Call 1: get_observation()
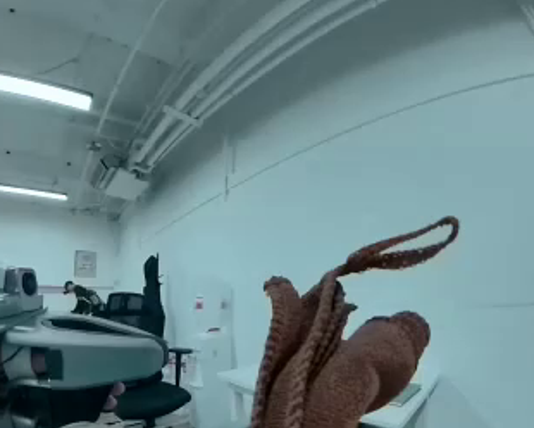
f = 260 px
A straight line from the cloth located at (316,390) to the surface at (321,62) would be 246 cm long.
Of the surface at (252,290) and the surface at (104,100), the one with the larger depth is the surface at (104,100).
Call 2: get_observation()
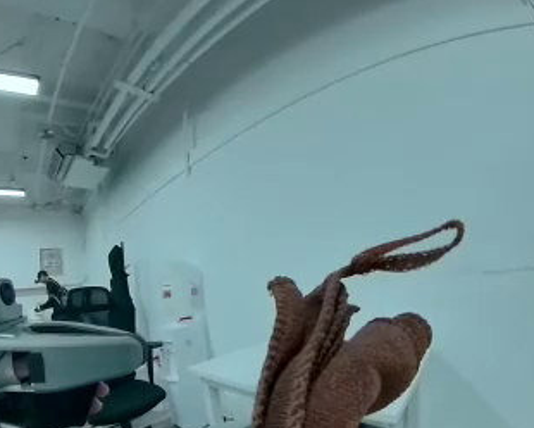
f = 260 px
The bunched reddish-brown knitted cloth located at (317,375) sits 7 cm from the camera.
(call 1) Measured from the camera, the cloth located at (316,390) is 6 cm away.
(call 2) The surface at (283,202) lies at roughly 157 cm from the camera.
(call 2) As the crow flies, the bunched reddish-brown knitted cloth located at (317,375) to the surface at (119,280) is 305 cm.
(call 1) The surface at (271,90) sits 251 cm from the camera.
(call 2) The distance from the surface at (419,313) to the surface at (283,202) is 97 cm.
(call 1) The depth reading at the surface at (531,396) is 55 cm.
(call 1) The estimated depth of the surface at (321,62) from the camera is 211 cm.
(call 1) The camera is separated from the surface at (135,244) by 453 cm.
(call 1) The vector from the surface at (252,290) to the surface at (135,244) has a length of 341 cm.
